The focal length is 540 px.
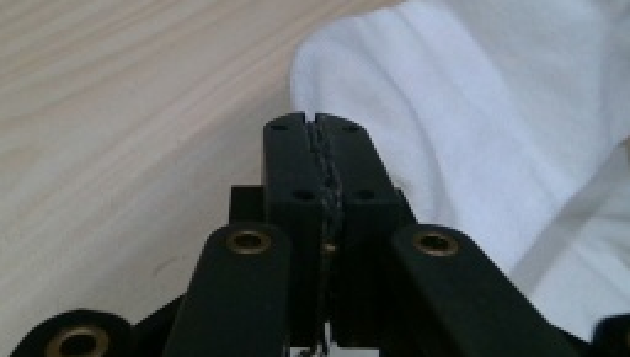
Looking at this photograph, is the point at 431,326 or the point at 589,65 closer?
the point at 431,326

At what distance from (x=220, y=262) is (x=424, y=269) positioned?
26 mm

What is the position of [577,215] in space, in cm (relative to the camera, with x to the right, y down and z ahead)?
(9.8, 1.3, 21.1)

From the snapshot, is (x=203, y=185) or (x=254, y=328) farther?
(x=203, y=185)

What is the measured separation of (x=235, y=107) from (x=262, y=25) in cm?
4.5

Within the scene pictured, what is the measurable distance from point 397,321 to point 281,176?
0.092 feet

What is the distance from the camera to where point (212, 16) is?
21.9 cm

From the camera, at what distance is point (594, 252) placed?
8.11 inches

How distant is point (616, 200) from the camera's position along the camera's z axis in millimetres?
220

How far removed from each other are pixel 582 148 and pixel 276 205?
0.134 m

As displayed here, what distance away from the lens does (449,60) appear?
16.5cm

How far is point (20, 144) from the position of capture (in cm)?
17.2

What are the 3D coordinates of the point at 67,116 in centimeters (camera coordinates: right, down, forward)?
(-8.8, -2.2, 18.1)

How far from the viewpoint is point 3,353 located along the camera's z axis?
0.144 metres

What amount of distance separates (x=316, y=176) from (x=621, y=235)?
6.72 inches

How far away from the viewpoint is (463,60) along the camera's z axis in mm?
168

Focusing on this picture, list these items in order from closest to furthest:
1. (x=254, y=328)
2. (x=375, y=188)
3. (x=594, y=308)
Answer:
(x=254, y=328) → (x=375, y=188) → (x=594, y=308)

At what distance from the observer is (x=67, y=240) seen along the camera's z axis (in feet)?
0.530

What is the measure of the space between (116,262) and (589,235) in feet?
0.553

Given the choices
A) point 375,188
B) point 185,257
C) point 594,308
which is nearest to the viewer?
point 375,188

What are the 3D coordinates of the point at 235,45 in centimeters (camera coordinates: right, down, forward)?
(-3.3, -5.4, 21.4)

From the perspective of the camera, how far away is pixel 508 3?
6.79 inches
